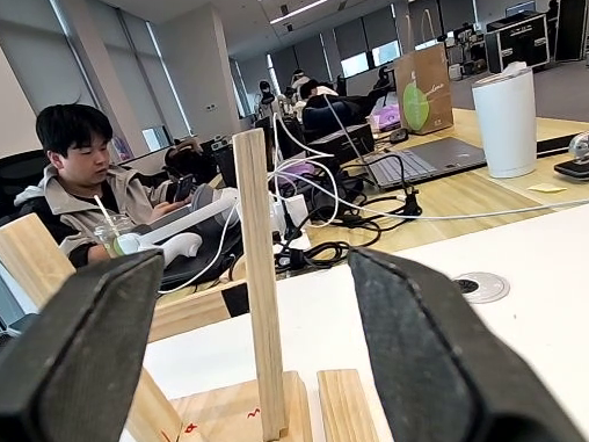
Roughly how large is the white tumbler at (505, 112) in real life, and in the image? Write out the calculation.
True size ≈ 17.5 cm
Endpoints: (502, 73), (511, 176)
Apparent size = √((511 - 502)² + (176 - 73)²) = 103 px
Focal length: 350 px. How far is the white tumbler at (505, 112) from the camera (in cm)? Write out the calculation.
Depth = focal length · true size / apparent size = 350 · 17.5 / 103 = 59.5 cm
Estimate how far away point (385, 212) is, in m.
0.653
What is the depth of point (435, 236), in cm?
53.1
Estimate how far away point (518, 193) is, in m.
0.566
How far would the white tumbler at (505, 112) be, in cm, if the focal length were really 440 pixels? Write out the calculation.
Depth = focal length · true size / apparent size = 440 · 17.5 / 103 = 74.8 cm
